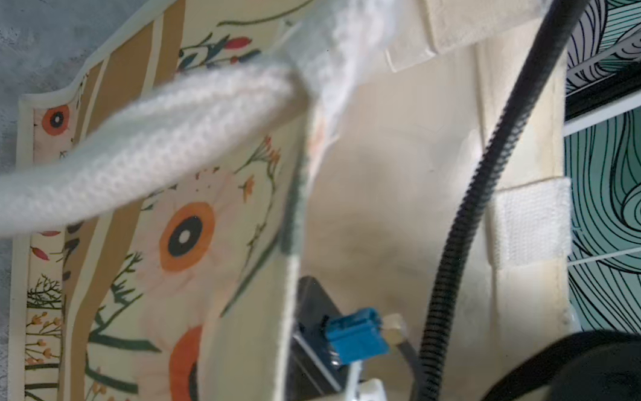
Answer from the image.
(1) How far away does the surface at (524, 260) sit from the point where this was shot in mm?
Solution: 226mm
(2) Determine whether the surface at (593, 369) is positioned at a distance of less than 60mm from the camera.
Solution: No
(3) closest to cam between the surface at (597, 66) and the surface at (44, 380)?
Solution: The surface at (44, 380)
(4) Estimate depth: the surface at (542, 224). Use mm.
Solution: 225mm
(5) I'd like the distance from the camera to the surface at (65, 29). Use mm.
Solution: 357mm
